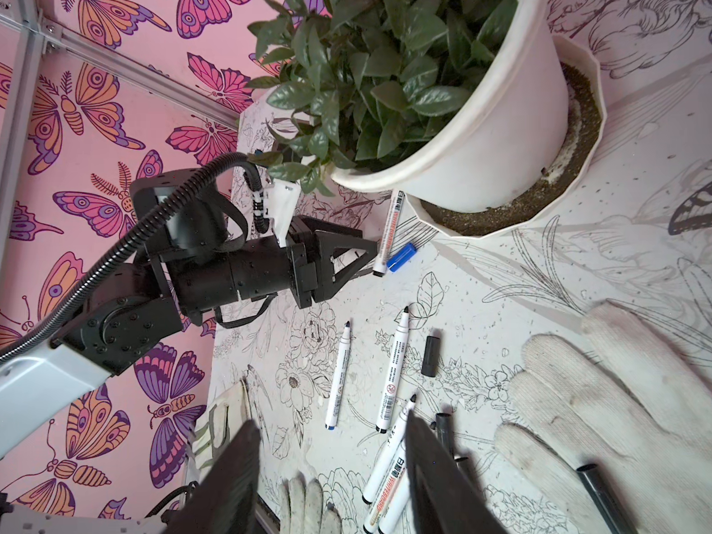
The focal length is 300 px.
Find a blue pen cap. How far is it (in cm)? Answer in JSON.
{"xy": [409, 250], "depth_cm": 32.0}
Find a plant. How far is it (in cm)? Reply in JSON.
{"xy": [385, 66], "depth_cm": 15.1}
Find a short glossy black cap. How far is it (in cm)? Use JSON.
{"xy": [613, 513], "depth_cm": 18.1}
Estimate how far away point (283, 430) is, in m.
0.464
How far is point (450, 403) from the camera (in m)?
0.278
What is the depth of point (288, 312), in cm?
49.2
